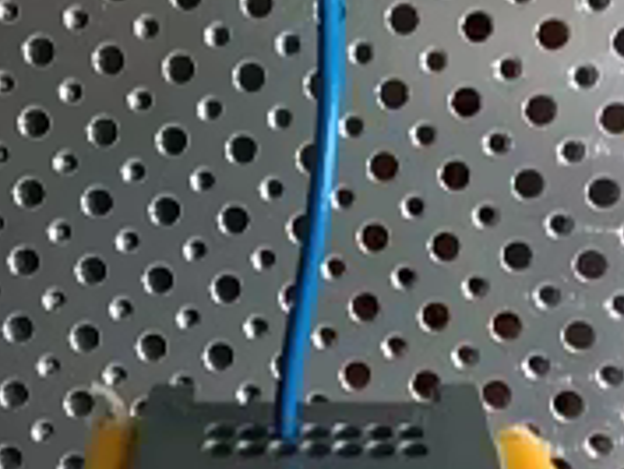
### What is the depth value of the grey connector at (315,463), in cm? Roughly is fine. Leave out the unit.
12

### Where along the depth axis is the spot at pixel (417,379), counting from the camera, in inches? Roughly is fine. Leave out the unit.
12

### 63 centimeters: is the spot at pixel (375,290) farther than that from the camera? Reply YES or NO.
NO.

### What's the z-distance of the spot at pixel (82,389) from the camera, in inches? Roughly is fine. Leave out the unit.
12

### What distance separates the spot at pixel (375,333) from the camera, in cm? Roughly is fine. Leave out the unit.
30

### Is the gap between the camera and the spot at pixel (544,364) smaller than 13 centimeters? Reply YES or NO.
NO.

